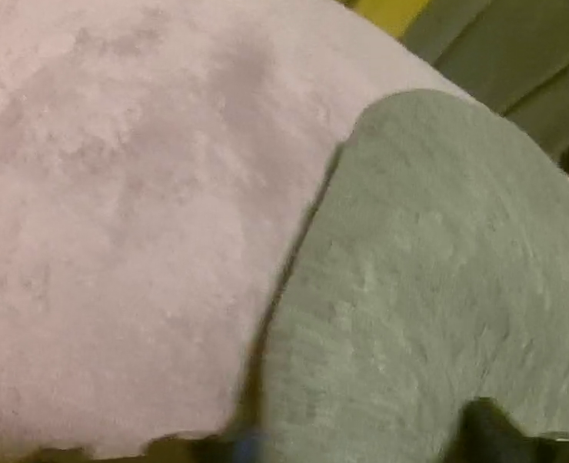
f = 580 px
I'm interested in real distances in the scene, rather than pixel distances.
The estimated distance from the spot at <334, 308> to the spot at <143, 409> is 6.2 cm.
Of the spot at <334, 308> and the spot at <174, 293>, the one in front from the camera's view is the spot at <334, 308>.
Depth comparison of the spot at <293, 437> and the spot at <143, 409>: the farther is the spot at <143, 409>.
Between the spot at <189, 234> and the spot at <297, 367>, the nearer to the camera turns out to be the spot at <297, 367>.
